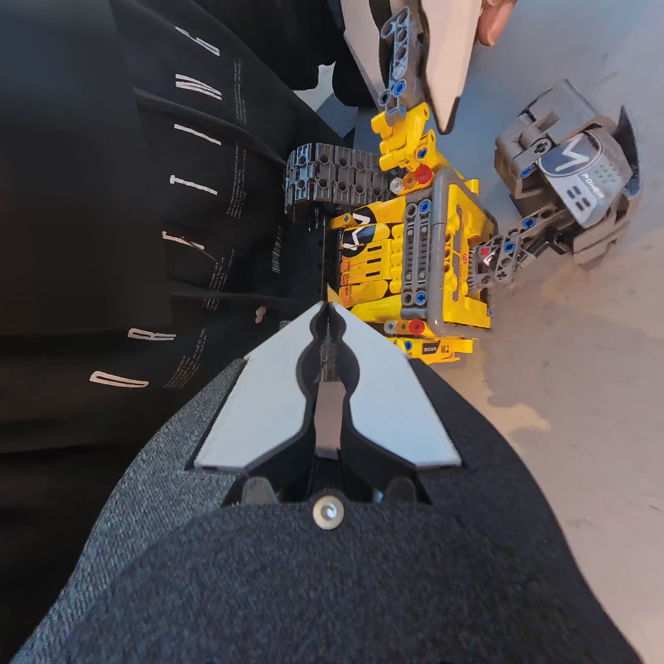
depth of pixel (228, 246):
24 cm
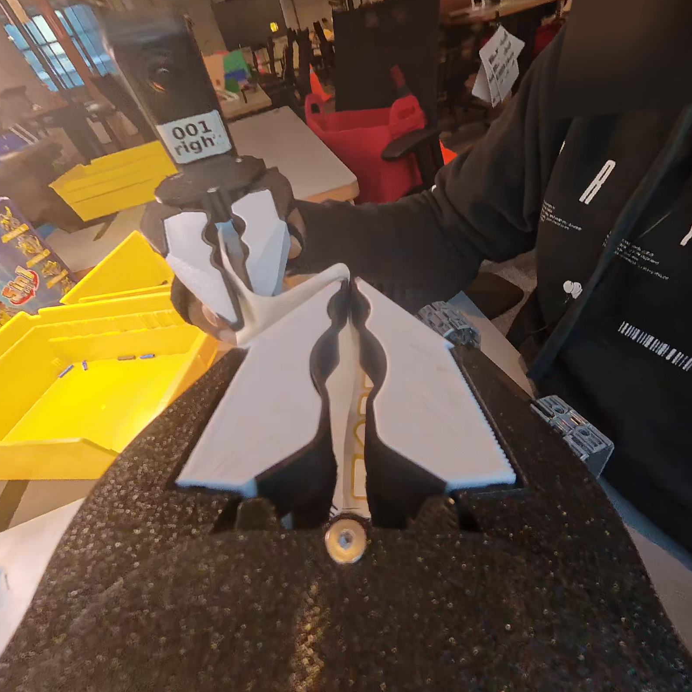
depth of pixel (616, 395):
26 cm
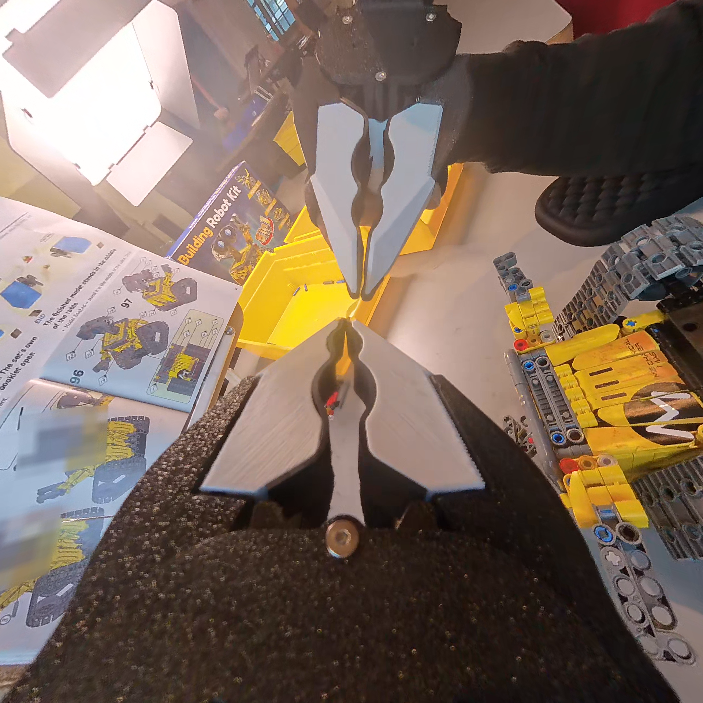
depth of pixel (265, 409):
8 cm
